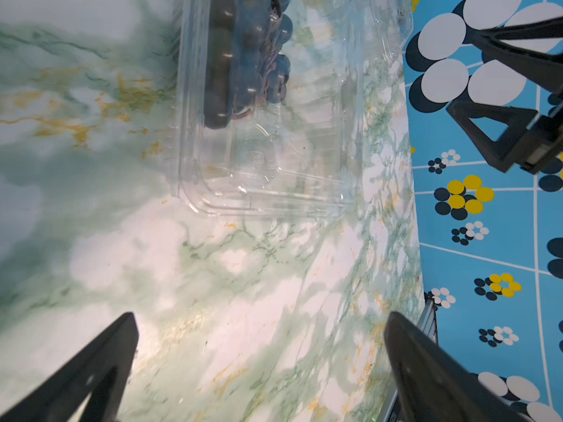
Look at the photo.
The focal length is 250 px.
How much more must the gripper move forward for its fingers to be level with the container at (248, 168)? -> That'd be 11.9cm.
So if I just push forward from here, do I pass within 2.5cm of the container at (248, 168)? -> yes
